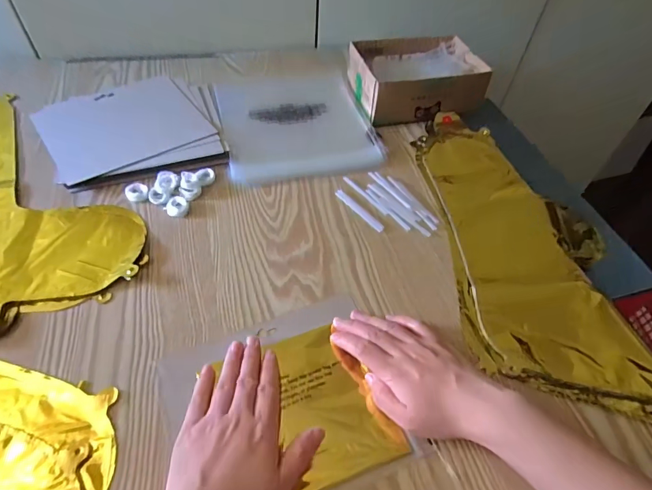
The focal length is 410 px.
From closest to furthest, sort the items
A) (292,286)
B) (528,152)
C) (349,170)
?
(292,286) < (349,170) < (528,152)

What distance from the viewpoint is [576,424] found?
35.4 centimetres

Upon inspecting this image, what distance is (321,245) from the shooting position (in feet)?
1.529

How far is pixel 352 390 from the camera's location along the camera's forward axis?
0.358m

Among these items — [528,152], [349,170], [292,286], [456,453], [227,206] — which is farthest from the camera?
[528,152]

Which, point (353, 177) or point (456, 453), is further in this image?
point (353, 177)

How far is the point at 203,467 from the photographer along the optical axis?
283 mm

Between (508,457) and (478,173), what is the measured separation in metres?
0.366

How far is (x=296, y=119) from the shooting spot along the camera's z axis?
61.4cm

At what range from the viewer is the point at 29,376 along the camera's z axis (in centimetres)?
35.5

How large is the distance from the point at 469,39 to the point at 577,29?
0.239m

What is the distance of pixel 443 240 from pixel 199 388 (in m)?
0.308

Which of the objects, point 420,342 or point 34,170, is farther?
point 34,170

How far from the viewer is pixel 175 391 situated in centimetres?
35.0

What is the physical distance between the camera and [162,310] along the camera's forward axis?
1.322ft

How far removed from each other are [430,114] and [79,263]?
1.674 ft

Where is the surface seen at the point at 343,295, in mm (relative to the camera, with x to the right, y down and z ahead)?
(18, 52, 423)

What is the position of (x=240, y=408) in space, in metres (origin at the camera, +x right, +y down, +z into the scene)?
(-0.068, 0.130, 0.326)

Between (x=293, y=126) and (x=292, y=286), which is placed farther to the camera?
(x=293, y=126)

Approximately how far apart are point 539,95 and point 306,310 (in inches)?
30.79

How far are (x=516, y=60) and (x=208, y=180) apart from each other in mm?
768

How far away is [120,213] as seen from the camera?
0.477 m

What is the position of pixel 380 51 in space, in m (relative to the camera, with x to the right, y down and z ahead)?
(0.089, -0.317, 0.670)
